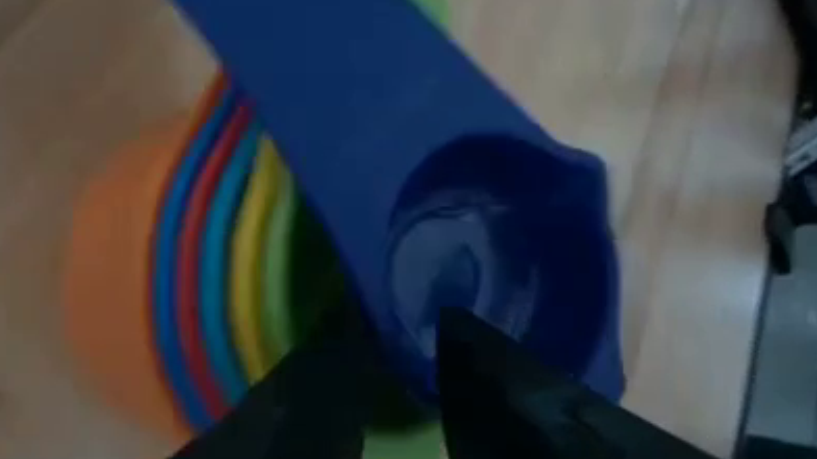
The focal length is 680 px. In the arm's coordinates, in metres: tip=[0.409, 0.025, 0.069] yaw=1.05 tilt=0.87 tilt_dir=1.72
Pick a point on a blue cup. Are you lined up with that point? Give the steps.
Blue cup: pixel (497, 257)
Going straight down, the gripper lands at: (178, 334)
Offset right in the image: about 0.017 m
Offset up in the image: about 0.014 m
Image right, in the arm's axes = (cos(yaw), sin(yaw)) = (cos(1.05), sin(1.05)) = (0.498, 0.867)
Image up, in the arm's axes = (-sin(yaw), cos(yaw)) = (-0.867, 0.498)
Move = offset right * image right + offset up * image up = 0.017 * (0.498, 0.867) + 0.014 * (-0.867, 0.498) = (-0.004, 0.022) m
New position = tip + move = (0.409, 0.025) + (-0.004, 0.022) = (0.405, 0.047) m
Distance to move = sqrt((-0.004)^2 + 0.022^2) = 0.022 m
Lined up (within 0.02 m)? 0.022 >= 0.02, so no
